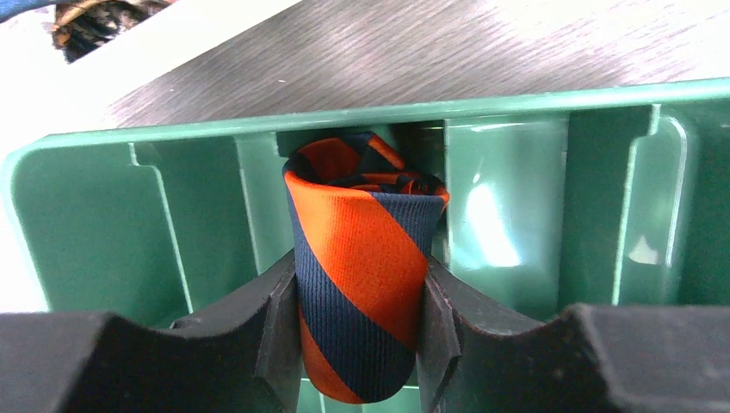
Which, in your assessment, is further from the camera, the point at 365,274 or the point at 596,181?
the point at 596,181

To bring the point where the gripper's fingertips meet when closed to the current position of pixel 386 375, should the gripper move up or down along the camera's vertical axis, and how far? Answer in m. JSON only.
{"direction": "down", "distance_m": 0.034}

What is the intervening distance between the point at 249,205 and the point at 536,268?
171mm

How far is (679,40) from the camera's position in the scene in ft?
0.539

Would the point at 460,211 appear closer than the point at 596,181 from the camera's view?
No

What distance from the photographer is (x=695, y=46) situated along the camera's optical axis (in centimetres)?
16.4

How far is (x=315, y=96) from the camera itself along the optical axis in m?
0.201

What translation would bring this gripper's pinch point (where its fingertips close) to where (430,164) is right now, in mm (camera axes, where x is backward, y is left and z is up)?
(-47, -38, 41)

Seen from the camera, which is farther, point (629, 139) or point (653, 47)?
point (653, 47)

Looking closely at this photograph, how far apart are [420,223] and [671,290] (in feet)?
0.564

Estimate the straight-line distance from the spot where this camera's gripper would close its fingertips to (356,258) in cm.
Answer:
4.7

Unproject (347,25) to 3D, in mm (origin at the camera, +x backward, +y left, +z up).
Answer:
(-189, 9, 93)

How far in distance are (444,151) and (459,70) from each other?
0.040 m

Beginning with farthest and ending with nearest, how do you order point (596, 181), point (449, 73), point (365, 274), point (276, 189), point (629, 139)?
1. point (276, 189)
2. point (449, 73)
3. point (596, 181)
4. point (629, 139)
5. point (365, 274)

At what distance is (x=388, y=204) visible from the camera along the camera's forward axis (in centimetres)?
10.0

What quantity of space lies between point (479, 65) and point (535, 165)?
0.058 m

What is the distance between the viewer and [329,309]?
109mm

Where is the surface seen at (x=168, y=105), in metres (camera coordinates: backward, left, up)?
(-0.219, 0.117, 0.060)

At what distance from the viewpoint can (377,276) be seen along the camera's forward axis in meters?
0.105

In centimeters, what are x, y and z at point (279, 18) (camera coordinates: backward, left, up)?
(-19.5, 4.5, 9.9)

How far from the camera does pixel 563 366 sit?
43mm

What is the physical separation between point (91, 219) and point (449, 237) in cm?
18.0

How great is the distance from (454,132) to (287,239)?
116mm

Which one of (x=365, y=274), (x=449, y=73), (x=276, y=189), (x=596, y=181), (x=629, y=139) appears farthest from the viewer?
(x=276, y=189)

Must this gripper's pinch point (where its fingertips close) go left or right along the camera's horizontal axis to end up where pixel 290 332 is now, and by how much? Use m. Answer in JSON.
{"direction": "left", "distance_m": 0.020}

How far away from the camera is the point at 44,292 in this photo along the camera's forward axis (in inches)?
6.09

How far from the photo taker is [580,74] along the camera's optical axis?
6.89 inches
